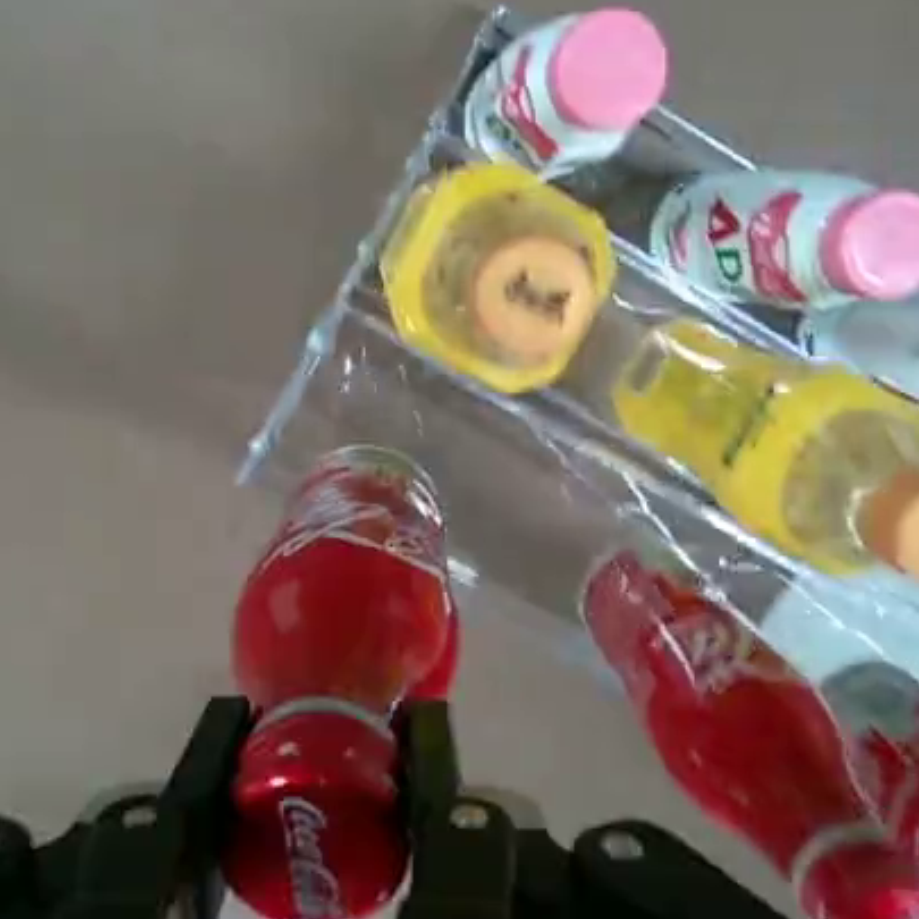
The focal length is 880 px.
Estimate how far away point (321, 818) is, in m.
0.124
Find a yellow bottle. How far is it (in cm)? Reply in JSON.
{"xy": [820, 459], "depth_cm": 26.7}
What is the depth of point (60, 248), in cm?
50.8
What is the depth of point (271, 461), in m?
0.540
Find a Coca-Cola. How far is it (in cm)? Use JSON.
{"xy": [346, 611], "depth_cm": 17.5}
